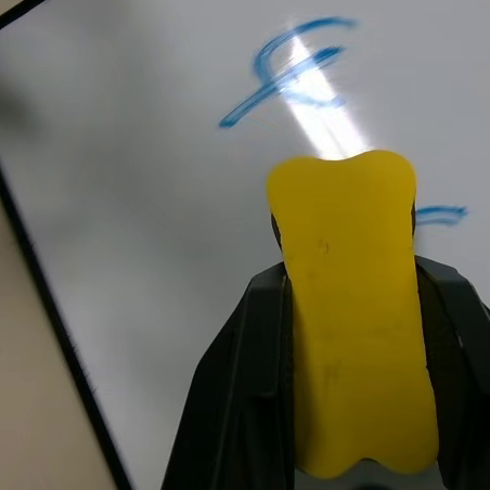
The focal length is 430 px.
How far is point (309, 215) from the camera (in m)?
0.09
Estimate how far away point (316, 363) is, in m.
0.08
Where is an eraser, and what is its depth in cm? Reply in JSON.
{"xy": [352, 304], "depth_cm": 8.3}
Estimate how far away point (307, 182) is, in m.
0.09
